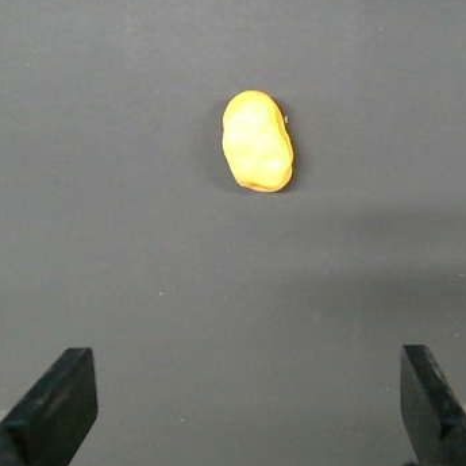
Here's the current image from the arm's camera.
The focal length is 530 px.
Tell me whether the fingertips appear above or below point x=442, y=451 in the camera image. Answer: Above.
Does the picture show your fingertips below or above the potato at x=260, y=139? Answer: Below.
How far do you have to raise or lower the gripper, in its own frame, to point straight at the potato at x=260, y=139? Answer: Up by 0.073 metres.
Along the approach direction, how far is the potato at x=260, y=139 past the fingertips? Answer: 0.314 metres.
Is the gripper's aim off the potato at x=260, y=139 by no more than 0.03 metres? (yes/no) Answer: No.
